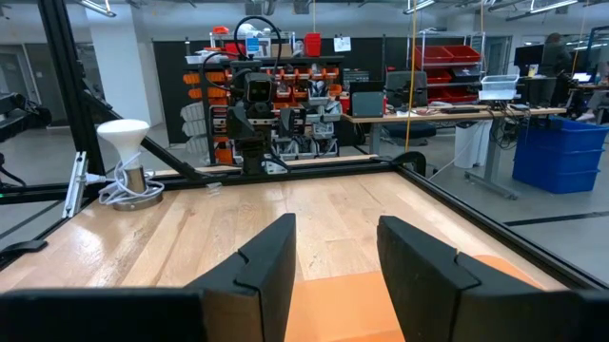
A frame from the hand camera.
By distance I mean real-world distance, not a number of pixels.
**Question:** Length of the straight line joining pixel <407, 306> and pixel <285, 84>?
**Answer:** I'd say 89.6 inches.

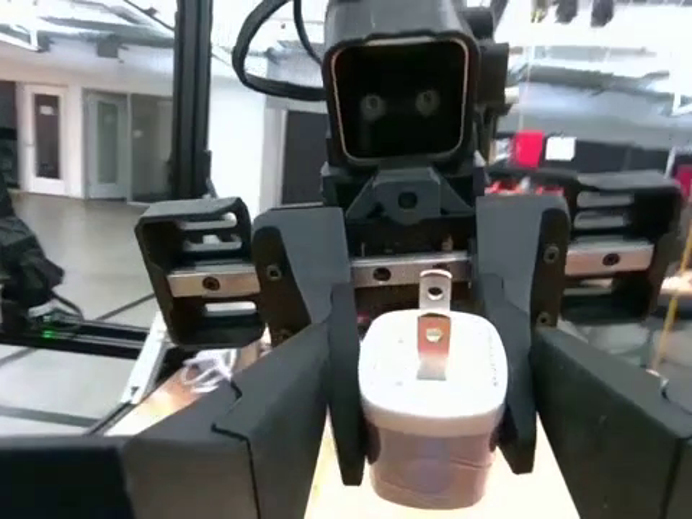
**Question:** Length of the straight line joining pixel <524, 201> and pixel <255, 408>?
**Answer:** I'd say 4.3 inches.

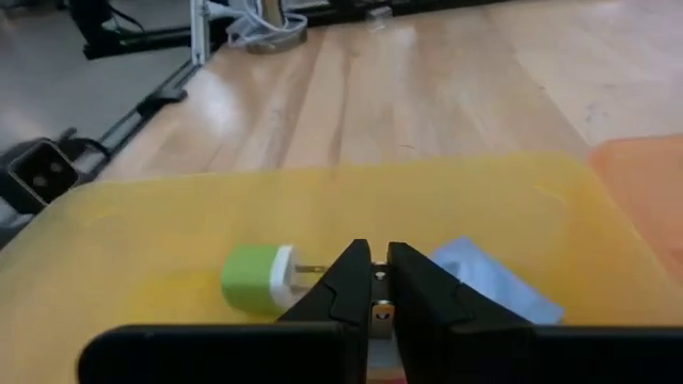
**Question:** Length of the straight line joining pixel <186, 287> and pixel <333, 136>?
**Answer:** I'd say 6.8 inches.

